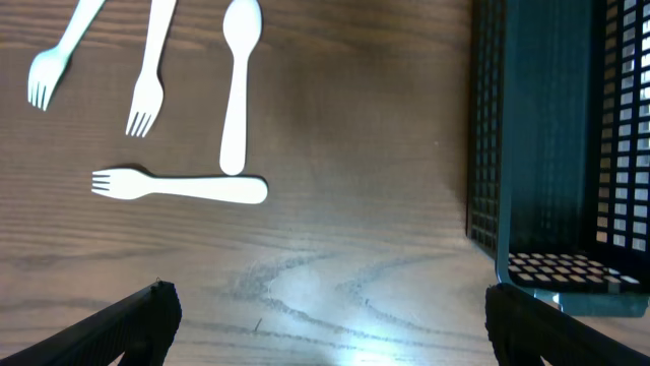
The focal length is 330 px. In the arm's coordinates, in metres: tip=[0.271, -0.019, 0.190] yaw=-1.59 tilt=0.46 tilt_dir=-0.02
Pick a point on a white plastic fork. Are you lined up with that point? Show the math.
White plastic fork: pixel (120, 183)
Spot straight below the gripper: (325, 221)
Offset right in the image ≈ -0.186 m
Offset up in the image ≈ 0.031 m
Image right, in the arm's axes = (cos(yaw), sin(yaw)) = (cos(-1.59), sin(-1.59)) = (-0.019, -1.000)
Image up, in the arm's axes = (-sin(yaw), cos(yaw)) = (1.000, -0.019)
Move = offset right × image right + offset up × image up = -0.186 × (-0.019, -1.000) + 0.031 × (1.000, -0.019) = (0.035, 0.185) m
Target = tip + move = (0.271, -0.019) + (0.035, 0.185) = (0.306, 0.166) m
Length of the move = √(0.035² + 0.185²) = 0.188 m
Lined up (within 0.02 m)? 0.188 ≥ 0.02, so no
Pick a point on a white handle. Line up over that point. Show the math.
White handle: pixel (240, 189)
Spot straight below the gripper: (325, 221)
Offset right in the image ≈ -0.077 m
Offset up in the image ≈ 0.028 m
Image right, in the arm's axes = (cos(yaw), sin(yaw)) = (cos(-1.59), sin(-1.59)) = (-0.019, -1.000)
Image up, in the arm's axes = (-sin(yaw), cos(yaw)) = (1.000, -0.019)
Move = offset right × image right + offset up × image up = -0.077 × (-0.019, -1.000) + 0.028 × (1.000, -0.019) = (0.029, 0.076) m
Target = tip + move = (0.271, -0.019) + (0.029, 0.076) = (0.300, 0.057) m
Length of the move = √(0.029² + 0.076²) = 0.081 m
Lined up to begin with (within 0.02 m)? 0.081 ≥ 0.02, so no
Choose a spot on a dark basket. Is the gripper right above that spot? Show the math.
Dark basket: pixel (559, 222)
Spot straight below the gripper: (325, 221)
Offset right in the image ≈ 0.209 m
Offset up in the image ≈ 0.002 m
Image right, in the arm's axes = (cos(yaw), sin(yaw)) = (cos(-1.59), sin(-1.59)) = (-0.019, -1.000)
Image up, in the arm's axes = (-sin(yaw), cos(yaw)) = (1.000, -0.019)
Move = offset right × image right + offset up × image up = 0.209 × (-0.019, -1.000) + 0.002 × (1.000, -0.019) = (-0.002, -0.209) m
Target = tip + move = (0.271, -0.019) + (-0.002, -0.209) = (0.269, -0.228) m
Length of the move = √((-0.002)² + (-0.209)²) = 0.209 m
Lined up (within 0.02 m)? 0.209 ≥ 0.02, so no
